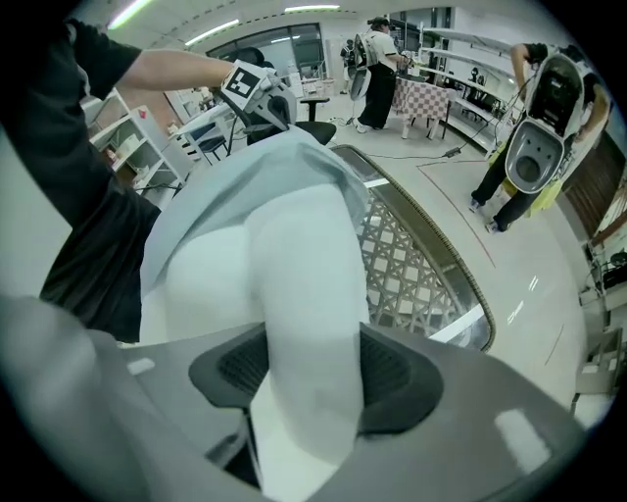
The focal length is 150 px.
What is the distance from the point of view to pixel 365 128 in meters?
1.729

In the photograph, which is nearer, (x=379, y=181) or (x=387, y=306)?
(x=387, y=306)

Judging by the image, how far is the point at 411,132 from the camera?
1.613 meters

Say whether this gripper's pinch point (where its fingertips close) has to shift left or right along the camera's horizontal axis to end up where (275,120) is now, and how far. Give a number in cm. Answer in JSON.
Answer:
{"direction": "left", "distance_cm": 8.0}

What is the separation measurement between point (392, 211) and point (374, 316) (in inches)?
8.79

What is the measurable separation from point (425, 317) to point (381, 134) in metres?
2.410

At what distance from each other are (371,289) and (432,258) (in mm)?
139

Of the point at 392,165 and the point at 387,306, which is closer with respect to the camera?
the point at 387,306

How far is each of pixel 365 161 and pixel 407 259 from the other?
0.312 meters

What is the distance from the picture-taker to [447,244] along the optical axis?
233 mm

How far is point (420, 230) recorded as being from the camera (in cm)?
26.5

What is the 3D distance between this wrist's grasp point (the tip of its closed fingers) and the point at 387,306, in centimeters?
18.3

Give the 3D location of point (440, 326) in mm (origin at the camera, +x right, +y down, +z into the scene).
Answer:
(216, 126, 187)

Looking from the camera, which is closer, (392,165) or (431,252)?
(431,252)

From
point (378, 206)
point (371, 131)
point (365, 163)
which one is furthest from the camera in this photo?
point (371, 131)

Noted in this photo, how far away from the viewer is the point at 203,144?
1370 millimetres

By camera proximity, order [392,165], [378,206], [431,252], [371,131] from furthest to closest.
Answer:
[371,131] → [392,165] → [378,206] → [431,252]

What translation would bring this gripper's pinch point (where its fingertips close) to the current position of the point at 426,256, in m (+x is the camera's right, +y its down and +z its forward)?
(0.227, -0.045, 0.137)

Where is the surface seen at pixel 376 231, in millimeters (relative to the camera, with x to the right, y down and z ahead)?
(131, -41, 287)

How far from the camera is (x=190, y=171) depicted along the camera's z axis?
7.088 feet

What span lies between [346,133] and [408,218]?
7.218 ft

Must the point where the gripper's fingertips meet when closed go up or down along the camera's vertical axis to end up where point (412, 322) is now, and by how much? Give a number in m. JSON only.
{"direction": "down", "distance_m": 0.063}

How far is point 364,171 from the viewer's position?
369 mm

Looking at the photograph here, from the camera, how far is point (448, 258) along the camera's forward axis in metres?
0.228

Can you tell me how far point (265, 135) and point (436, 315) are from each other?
101.2cm

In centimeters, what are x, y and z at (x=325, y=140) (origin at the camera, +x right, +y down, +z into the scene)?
(9.2, -77.4, 88.4)

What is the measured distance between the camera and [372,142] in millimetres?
1570
